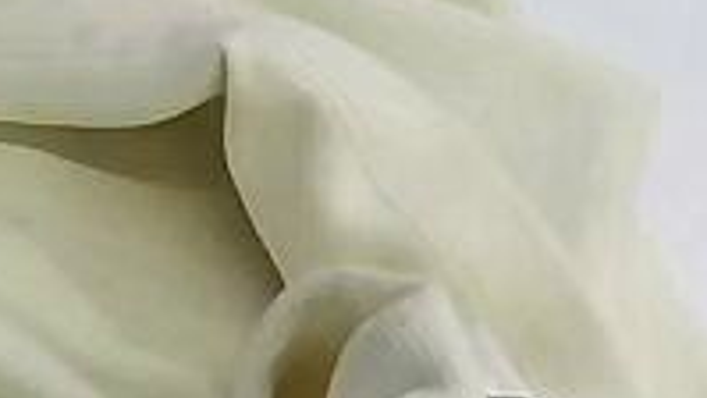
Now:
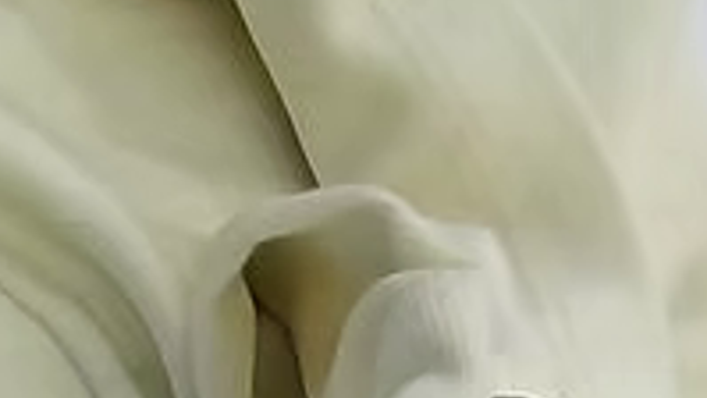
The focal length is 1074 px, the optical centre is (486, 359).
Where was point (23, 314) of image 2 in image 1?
out of view
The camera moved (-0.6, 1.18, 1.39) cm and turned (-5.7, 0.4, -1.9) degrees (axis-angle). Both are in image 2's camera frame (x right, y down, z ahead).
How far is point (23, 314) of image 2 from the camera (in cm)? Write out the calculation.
Match in image 1: out of view, so can't triangulate
Depth ≈ 15.0 cm
